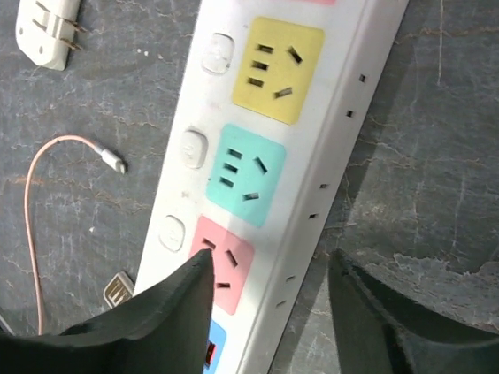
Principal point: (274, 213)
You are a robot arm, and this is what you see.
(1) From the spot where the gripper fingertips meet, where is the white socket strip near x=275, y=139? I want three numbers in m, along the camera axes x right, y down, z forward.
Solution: (0.002, -0.045, -0.005)
